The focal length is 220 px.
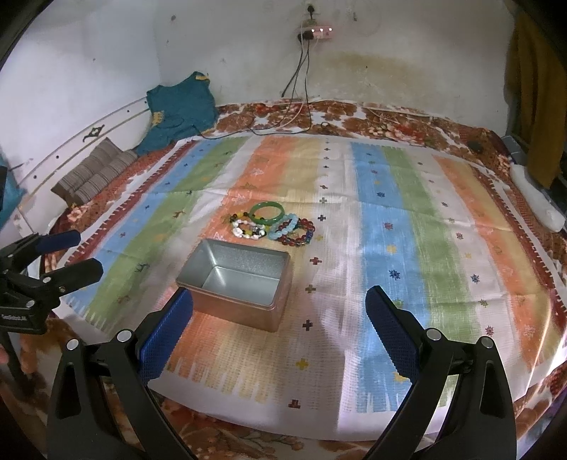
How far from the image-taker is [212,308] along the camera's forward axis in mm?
274

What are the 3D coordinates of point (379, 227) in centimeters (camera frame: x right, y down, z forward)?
(19.3, -0.7, 40.8)

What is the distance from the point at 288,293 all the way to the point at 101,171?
0.894 metres

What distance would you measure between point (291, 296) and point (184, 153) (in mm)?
719

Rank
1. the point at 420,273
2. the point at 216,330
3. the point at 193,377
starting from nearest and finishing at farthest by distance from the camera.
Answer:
the point at 193,377
the point at 216,330
the point at 420,273

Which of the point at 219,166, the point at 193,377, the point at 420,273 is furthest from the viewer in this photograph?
the point at 219,166

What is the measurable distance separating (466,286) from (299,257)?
1.075ft

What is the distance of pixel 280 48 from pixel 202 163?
0.755 m

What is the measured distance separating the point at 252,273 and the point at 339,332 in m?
0.165

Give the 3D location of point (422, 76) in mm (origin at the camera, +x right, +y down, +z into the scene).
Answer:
(692, -766, 704)

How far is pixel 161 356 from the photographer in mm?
69

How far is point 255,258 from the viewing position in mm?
322

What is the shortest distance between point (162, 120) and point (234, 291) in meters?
1.018

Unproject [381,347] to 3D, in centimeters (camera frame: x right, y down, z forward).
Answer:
(13.2, 15.6, 24.1)

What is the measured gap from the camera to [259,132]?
2.707 ft

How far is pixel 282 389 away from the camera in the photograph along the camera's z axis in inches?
8.18

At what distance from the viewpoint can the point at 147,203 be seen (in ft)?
1.731

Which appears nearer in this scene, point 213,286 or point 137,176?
point 213,286

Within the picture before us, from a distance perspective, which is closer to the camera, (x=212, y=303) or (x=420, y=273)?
(x=212, y=303)

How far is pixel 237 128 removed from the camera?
35.09 inches

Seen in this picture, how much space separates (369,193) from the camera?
49.7 centimetres

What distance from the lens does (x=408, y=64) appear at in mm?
691
